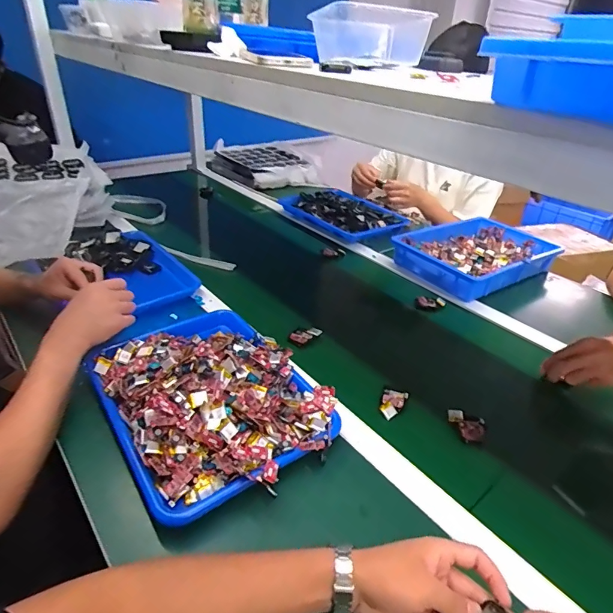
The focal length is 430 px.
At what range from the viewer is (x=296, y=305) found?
3.532 feet

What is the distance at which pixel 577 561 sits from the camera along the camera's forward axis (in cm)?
48.4

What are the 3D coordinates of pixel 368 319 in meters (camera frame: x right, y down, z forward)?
(0.180, 0.039, 1.239)

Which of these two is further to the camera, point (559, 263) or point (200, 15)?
point (559, 263)

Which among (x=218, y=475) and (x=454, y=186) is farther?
(x=454, y=186)

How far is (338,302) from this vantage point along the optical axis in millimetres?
1164

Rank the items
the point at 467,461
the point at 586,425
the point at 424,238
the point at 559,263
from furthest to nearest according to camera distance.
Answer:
the point at 559,263 > the point at 424,238 > the point at 586,425 > the point at 467,461

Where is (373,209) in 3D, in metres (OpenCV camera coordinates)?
(0.186, -0.267, 1.179)

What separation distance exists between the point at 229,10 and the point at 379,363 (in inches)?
37.42

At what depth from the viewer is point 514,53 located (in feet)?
0.964

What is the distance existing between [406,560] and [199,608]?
182mm

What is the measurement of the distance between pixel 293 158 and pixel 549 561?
1332 mm

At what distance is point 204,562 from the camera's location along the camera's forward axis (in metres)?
0.377

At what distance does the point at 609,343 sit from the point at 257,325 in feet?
2.085

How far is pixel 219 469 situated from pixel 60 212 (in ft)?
2.348

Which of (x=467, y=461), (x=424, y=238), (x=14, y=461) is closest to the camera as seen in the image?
(x=14, y=461)

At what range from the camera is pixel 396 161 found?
4.517ft

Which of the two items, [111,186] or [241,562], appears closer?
[241,562]

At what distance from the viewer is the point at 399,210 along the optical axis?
47.99 inches

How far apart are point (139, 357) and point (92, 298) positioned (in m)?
0.108

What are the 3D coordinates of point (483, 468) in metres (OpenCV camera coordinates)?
(0.227, 0.208, 0.549)

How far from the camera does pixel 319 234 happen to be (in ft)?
3.694

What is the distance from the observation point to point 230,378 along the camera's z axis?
55.2cm
